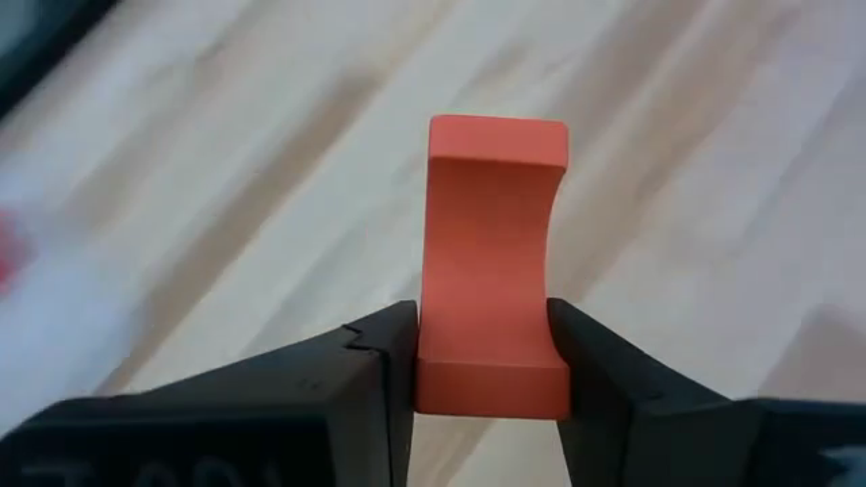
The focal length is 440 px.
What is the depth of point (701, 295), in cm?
22.5
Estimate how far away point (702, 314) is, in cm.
22.2
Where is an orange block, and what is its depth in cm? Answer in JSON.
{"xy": [491, 365], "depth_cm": 8.7}
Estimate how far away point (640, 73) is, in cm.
26.3
